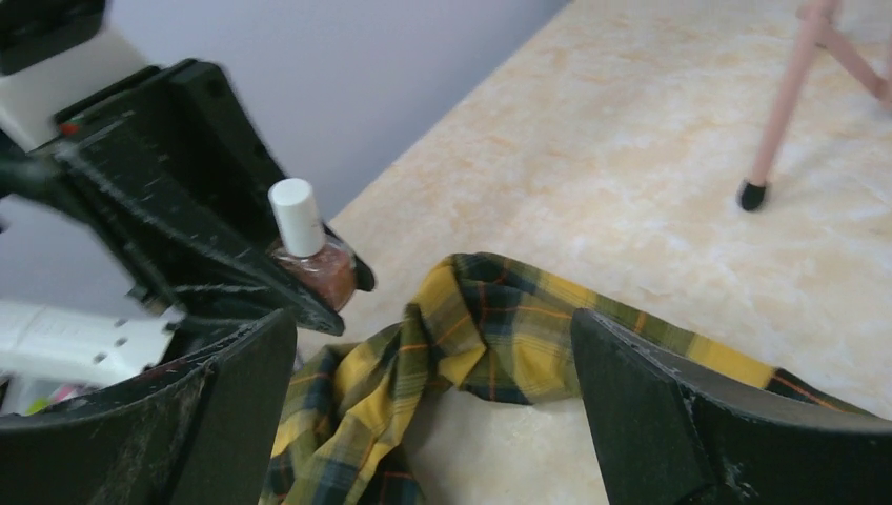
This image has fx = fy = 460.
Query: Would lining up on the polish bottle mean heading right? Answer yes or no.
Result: No.
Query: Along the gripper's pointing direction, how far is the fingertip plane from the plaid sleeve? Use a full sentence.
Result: The forward offset of the plaid sleeve from the gripper's fingertips along the gripper's pointing direction is 11.7 cm.
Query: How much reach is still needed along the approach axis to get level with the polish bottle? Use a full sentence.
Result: The approach depth from the fingertips to the polish bottle is about 4.3 cm.
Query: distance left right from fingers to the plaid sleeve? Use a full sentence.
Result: To be in line with the plaid sleeve, the fingertips should slide 3.2 cm right.
